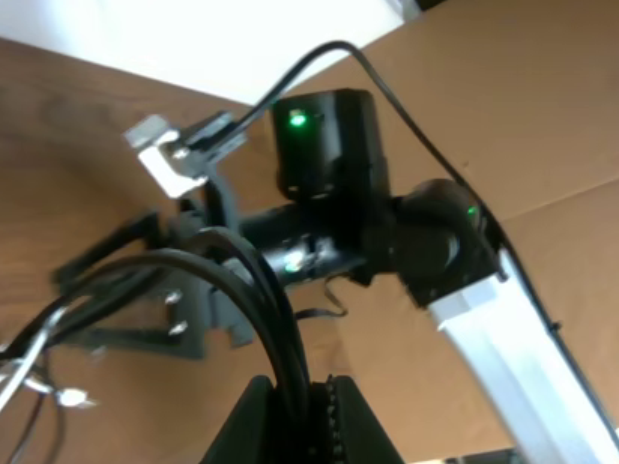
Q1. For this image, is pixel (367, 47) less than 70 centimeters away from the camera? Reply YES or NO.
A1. NO

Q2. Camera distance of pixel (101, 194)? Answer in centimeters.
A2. From where the picture was taken, pixel (101, 194) is about 59.8 centimeters away.

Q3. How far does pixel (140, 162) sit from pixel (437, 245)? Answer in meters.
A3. Straight-line distance, pixel (437, 245) to pixel (140, 162): 0.513 meters.

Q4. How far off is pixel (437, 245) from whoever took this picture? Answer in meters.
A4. Relative to the camera, pixel (437, 245) sits at a depth of 0.283 meters.

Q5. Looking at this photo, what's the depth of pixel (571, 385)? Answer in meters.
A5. Pixel (571, 385) sits 0.314 meters from the camera.

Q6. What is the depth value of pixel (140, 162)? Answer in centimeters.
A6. The camera is separated from pixel (140, 162) by 67.8 centimeters.

